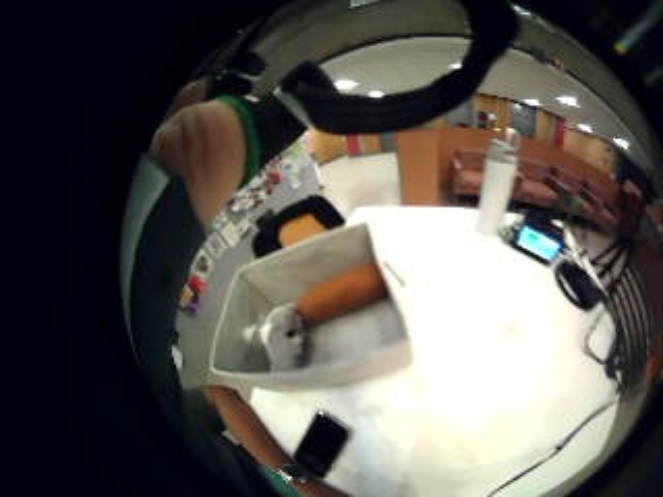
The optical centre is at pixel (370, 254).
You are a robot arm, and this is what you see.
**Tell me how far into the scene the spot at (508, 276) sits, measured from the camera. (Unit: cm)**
30.8 centimeters

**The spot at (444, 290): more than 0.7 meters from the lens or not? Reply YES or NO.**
NO

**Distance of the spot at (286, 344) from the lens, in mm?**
278 millimeters

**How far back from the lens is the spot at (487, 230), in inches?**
15.6 inches

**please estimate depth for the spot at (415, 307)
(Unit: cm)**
31.1 centimeters

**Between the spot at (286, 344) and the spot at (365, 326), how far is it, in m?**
0.178 meters

